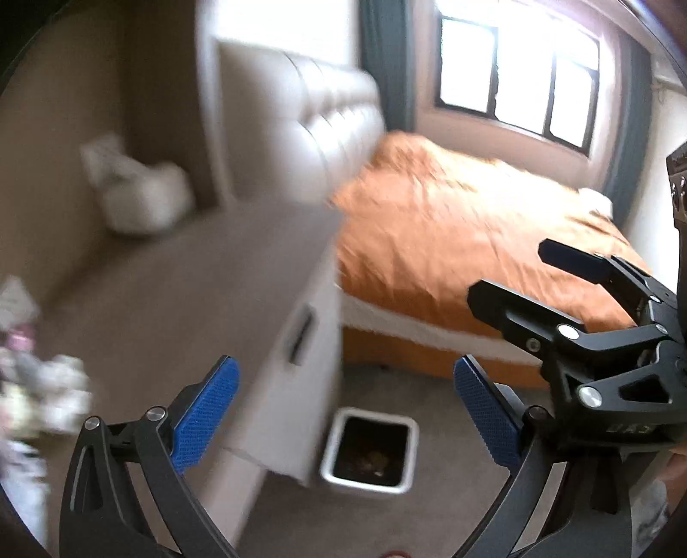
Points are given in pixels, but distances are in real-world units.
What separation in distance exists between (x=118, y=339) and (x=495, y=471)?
110.9cm

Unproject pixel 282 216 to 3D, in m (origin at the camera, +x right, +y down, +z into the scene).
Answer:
(-0.082, -0.096, 0.344)

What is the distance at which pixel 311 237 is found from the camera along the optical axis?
0.302 m

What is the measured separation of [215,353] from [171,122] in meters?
0.384

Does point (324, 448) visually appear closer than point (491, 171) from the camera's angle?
Yes

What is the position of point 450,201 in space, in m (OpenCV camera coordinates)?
(0.456, -0.365, 1.017)

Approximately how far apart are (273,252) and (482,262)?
657mm

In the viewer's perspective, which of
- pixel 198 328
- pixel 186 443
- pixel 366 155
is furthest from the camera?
pixel 366 155

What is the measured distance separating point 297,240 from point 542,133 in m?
2.566

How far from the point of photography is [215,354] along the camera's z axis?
0.595 ft

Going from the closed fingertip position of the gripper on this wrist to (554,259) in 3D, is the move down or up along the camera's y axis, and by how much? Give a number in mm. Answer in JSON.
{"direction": "up", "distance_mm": 54}

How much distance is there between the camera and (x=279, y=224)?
0.326 metres

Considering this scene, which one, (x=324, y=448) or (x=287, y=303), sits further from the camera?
(x=324, y=448)

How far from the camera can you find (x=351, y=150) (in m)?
1.013

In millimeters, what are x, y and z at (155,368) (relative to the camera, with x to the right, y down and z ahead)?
(-151, 65, 167)

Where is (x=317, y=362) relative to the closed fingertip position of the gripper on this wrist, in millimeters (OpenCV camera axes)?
(-42, 89, 296)

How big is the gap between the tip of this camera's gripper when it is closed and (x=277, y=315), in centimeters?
9.9

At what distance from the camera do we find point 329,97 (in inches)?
31.55

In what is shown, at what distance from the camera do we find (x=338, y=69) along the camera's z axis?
0.897 m

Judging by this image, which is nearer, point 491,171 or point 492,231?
point 492,231

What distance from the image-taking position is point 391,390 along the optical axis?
3.181ft

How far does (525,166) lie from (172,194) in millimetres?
2493

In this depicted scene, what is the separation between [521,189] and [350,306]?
136.8cm

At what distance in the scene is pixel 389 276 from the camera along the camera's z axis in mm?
673

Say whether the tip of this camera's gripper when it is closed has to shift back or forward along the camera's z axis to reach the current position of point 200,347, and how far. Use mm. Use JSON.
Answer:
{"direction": "forward", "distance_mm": 54}

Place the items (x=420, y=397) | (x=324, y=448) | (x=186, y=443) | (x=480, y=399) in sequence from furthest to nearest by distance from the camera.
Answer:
(x=420, y=397) > (x=324, y=448) > (x=480, y=399) > (x=186, y=443)

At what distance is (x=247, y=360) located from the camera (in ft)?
0.590
